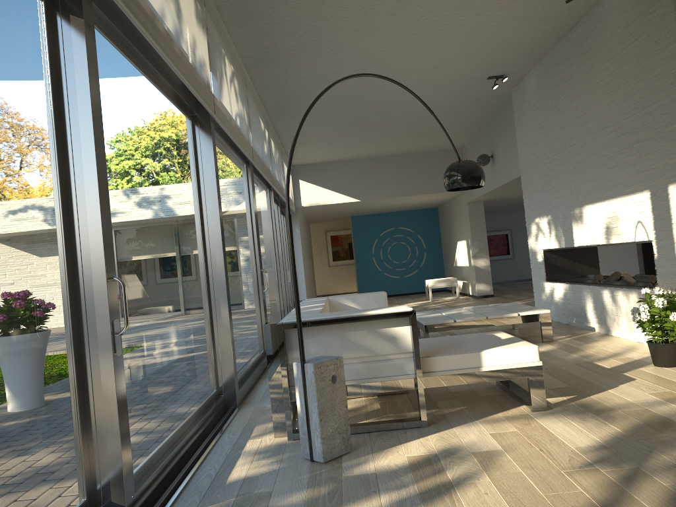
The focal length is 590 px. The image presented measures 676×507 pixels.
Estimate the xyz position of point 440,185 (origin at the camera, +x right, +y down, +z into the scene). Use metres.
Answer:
(2.08, -1.22, 11.85)

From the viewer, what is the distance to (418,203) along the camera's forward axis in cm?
1369

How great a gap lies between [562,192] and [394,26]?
2675 mm

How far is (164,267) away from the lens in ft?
10.4

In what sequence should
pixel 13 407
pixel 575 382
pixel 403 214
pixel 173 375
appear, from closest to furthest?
pixel 13 407 < pixel 173 375 < pixel 575 382 < pixel 403 214

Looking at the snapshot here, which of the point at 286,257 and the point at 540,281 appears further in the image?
the point at 286,257

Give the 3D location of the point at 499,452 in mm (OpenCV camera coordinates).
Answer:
(743, 951, 2695)

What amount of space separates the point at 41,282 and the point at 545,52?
5994 mm

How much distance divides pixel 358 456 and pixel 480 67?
5.22m

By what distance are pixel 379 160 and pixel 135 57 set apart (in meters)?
9.10

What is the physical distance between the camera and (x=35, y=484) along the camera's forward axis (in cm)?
187

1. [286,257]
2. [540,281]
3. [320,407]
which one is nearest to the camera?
[320,407]

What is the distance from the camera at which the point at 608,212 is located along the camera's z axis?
543cm

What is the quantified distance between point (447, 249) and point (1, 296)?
13215mm

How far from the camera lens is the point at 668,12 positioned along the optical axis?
421cm

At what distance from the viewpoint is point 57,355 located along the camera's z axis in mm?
2092

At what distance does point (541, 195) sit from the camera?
7.15m

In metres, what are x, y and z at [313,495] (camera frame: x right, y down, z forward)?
(-0.10, 1.03, 2.41)

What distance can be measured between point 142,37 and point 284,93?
4.07 metres

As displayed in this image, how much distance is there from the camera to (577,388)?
12.2 ft

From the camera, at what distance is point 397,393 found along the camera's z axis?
407cm

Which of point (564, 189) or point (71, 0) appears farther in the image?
point (564, 189)

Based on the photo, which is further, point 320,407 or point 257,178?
point 257,178
